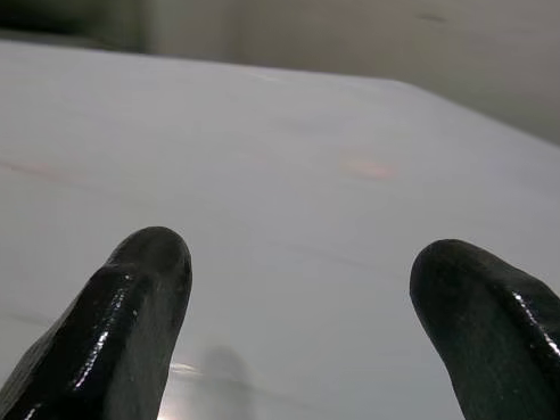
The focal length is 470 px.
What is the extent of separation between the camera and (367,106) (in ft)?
2.52

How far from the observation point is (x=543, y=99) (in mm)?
891

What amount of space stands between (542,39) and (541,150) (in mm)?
244

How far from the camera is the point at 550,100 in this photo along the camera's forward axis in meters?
0.89

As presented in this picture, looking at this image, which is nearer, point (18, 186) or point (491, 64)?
point (18, 186)

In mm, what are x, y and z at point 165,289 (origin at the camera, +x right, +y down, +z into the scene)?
(-20, 14, 82)

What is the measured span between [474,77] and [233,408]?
95.8 centimetres

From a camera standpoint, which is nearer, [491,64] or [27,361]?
[27,361]

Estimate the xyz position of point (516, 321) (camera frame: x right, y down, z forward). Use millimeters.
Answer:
(35, 17, 69)

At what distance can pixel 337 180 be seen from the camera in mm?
417

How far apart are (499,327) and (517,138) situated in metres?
0.84

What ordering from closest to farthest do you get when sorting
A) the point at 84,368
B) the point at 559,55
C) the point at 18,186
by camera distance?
the point at 84,368 → the point at 18,186 → the point at 559,55

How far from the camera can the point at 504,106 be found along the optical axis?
93.2 cm

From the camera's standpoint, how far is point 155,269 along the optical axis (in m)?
0.08

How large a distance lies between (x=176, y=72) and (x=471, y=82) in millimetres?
608

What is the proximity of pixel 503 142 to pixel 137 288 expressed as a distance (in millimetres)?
823

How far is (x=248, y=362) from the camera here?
206 millimetres

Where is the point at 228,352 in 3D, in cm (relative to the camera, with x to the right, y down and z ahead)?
(-2.4, 6.5, 20.9)

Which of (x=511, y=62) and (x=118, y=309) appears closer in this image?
(x=118, y=309)

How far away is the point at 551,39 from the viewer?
2.866 feet

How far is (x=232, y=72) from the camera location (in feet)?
2.53

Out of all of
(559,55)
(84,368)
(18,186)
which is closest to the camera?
(84,368)
